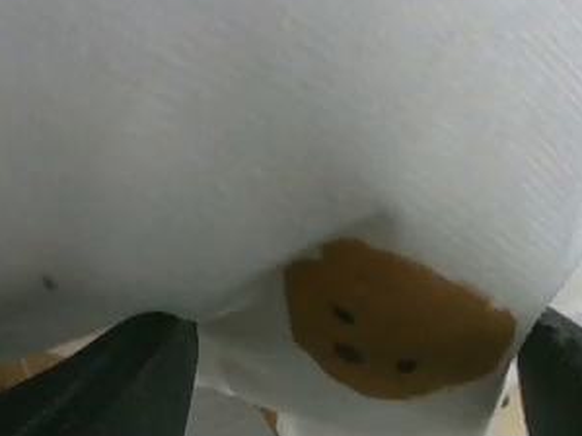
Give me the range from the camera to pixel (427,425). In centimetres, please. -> 14.7 cm or so.
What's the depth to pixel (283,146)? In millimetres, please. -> Approximately 112 mm.
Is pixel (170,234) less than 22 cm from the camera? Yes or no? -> Yes
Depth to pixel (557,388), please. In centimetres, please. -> It's 11.3 cm away.
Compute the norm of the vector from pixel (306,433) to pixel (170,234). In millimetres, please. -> Roughly 61 mm in a straight line.
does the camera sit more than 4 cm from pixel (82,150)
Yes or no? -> Yes
